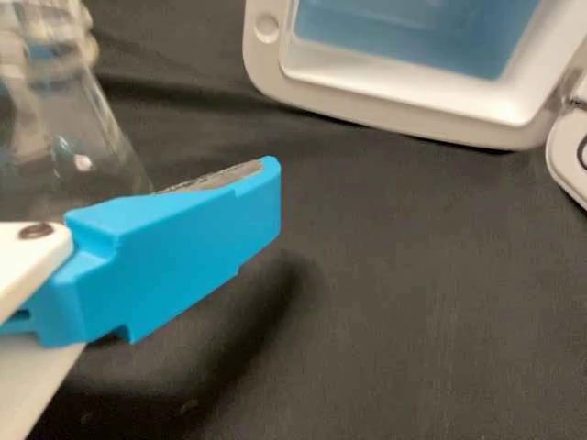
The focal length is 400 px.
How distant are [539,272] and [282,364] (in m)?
0.170

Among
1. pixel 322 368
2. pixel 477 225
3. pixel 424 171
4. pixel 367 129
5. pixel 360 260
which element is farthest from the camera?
pixel 367 129

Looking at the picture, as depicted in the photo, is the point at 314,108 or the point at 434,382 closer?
the point at 434,382

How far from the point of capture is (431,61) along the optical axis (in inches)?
16.01

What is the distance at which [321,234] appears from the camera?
23.8 centimetres

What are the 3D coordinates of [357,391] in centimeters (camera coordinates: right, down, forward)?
(2.9, 7.3, 17.1)

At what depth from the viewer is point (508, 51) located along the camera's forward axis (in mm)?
380

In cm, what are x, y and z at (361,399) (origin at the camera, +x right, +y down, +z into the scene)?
(3.0, 7.5, 16.9)

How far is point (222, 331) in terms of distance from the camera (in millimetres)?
182

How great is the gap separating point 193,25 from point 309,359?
1.310ft

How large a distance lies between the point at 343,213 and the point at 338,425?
129mm

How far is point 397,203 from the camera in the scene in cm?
27.0

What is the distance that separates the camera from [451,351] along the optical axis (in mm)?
194

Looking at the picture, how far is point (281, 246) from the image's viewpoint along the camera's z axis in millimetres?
225

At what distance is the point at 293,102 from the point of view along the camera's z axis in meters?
0.338

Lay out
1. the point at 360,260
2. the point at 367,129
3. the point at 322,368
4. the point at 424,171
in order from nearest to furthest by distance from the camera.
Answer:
the point at 322,368, the point at 360,260, the point at 424,171, the point at 367,129

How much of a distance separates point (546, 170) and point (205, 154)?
0.880ft

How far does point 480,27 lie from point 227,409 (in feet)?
1.605

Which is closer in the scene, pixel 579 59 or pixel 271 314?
pixel 271 314

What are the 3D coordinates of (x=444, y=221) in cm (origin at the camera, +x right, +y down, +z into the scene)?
(10.2, 0.0, 26.4)

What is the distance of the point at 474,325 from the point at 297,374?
0.322 ft

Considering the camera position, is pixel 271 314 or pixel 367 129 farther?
pixel 367 129

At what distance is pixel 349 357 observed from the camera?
0.600 feet
